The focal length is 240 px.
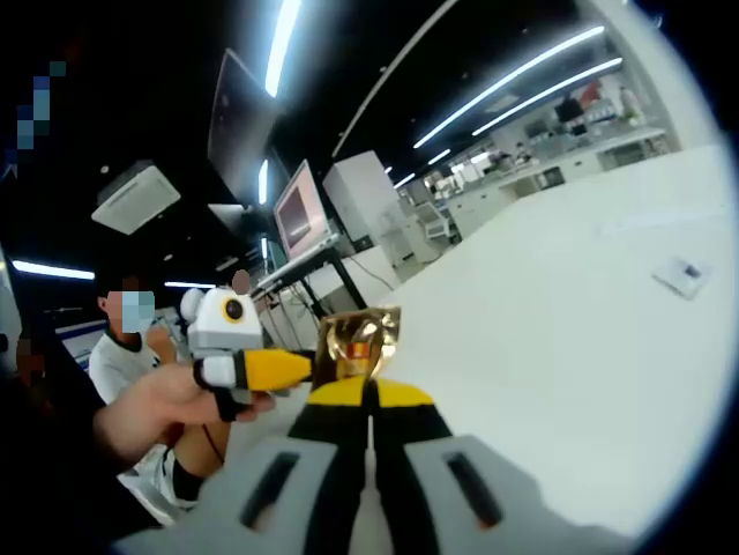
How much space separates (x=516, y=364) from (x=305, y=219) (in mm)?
679

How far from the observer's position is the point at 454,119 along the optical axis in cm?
416.2

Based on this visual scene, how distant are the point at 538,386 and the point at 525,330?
77mm

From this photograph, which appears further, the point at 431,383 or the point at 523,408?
the point at 431,383

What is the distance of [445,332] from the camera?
0.284m

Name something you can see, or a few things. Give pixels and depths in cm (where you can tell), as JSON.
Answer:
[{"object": "thin gold packet", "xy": [360, 341], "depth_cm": 13.9}, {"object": "white table", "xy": [577, 347]}]

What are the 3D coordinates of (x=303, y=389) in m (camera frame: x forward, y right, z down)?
(0.319, -0.096, 0.169)

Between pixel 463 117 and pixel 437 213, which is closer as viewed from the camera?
pixel 437 213

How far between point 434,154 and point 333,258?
485.1 centimetres

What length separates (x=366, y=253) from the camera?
2095 millimetres

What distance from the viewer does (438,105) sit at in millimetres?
3659

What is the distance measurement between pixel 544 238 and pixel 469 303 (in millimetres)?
215

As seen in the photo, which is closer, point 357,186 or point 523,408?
point 523,408

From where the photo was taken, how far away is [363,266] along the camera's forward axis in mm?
2074

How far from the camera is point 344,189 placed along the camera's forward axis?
462.1 centimetres

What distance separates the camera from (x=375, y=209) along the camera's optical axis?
4628 millimetres

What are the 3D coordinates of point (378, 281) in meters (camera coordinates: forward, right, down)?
(2.093, 0.084, 0.067)

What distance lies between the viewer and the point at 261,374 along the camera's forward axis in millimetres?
134
